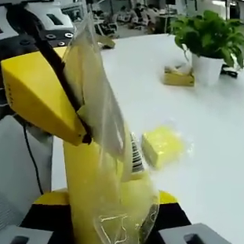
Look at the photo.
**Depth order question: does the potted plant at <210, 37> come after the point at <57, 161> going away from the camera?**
yes

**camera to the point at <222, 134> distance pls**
42.9 cm

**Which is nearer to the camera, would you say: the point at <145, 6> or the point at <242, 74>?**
the point at <242, 74>

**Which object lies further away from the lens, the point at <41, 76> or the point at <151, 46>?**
the point at <151, 46>

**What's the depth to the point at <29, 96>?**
5.7 cm

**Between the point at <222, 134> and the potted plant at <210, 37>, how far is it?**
35.2 cm

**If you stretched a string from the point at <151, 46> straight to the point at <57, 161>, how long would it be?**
118.2 cm

